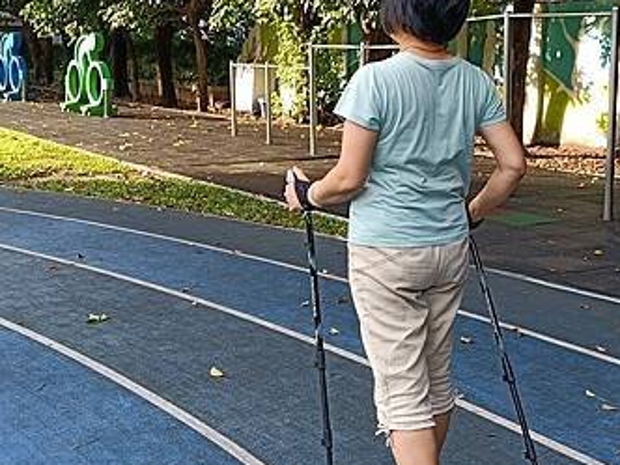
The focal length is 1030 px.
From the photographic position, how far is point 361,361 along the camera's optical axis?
15.3 feet

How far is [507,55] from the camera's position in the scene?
32.9ft

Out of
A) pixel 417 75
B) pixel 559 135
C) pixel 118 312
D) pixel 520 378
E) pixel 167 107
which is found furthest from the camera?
pixel 167 107

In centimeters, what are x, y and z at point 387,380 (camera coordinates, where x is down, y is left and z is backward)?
(40, -21, -277)

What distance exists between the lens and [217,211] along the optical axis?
9.01 m

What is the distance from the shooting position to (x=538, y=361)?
4.71 meters

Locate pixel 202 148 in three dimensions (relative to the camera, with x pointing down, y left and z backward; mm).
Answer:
(-1176, 1489, -14629)

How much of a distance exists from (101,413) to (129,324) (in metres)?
1.33

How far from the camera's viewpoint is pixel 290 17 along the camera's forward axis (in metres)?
16.4

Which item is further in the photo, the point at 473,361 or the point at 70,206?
the point at 70,206

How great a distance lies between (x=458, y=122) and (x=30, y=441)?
2.07 metres

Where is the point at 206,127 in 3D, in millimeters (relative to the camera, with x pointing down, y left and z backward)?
(-1801, 1769, -18001)

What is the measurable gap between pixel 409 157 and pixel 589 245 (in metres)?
5.28

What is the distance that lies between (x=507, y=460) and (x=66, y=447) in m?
1.55

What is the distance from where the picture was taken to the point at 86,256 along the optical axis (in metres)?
7.09

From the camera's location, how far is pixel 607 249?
7451 millimetres

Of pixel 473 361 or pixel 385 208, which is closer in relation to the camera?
pixel 385 208

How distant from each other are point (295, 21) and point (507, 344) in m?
12.7

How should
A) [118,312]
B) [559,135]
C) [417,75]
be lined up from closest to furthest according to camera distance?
[417,75]
[118,312]
[559,135]

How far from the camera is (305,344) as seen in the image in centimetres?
496

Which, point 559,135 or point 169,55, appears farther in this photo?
point 169,55

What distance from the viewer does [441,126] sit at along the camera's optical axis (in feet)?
8.75

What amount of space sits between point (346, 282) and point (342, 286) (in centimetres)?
5
